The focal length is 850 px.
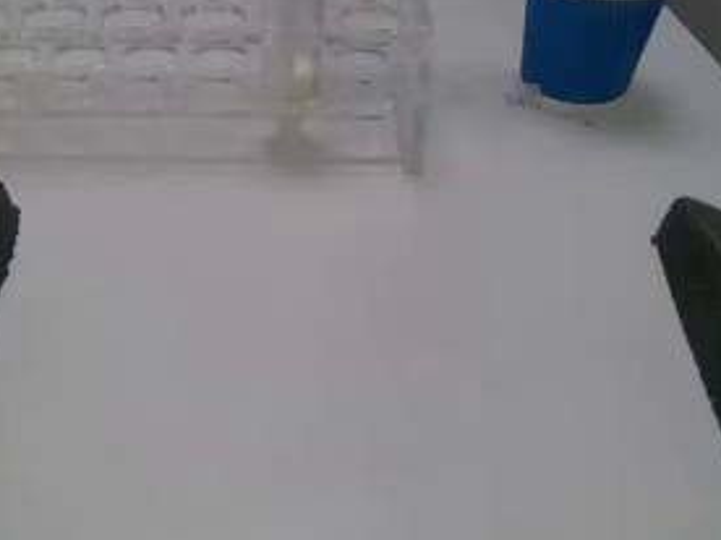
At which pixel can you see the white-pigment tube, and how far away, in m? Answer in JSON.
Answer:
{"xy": [296, 16], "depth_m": 0.376}

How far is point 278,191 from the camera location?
0.40 metres

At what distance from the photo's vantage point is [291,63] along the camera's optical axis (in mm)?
388

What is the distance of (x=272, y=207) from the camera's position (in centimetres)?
38.8

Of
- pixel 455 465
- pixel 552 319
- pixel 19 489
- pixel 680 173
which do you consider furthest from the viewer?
pixel 680 173

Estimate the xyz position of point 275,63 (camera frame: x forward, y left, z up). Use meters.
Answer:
(0.388, 0.040, 0.095)

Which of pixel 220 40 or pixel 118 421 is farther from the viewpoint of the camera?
pixel 220 40

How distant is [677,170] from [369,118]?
15.3cm

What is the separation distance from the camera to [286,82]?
391mm

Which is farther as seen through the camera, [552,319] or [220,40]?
[220,40]

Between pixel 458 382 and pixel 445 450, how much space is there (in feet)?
0.11

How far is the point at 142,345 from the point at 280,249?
7.9cm

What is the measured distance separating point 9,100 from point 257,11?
136mm

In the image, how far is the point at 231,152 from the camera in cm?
41.5

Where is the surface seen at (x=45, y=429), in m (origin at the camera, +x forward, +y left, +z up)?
(0.285, 0.110, -0.055)

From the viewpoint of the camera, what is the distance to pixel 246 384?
0.31 metres

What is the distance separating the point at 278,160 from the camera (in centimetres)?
41.6

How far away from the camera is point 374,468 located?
28.6 centimetres
